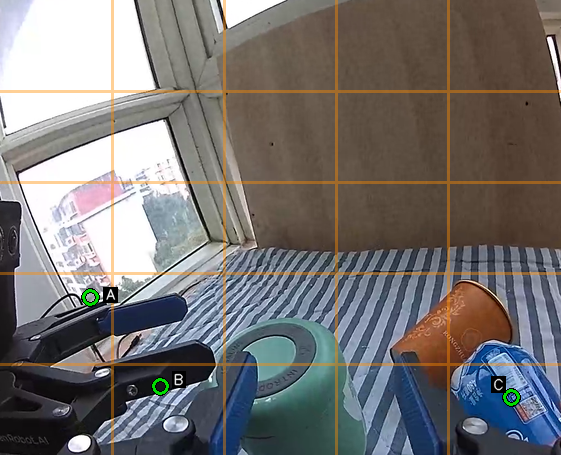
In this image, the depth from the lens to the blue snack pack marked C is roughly 139 mm.
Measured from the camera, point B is 122 mm away.
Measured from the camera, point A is 541 mm away.
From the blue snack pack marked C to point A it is 623 mm.
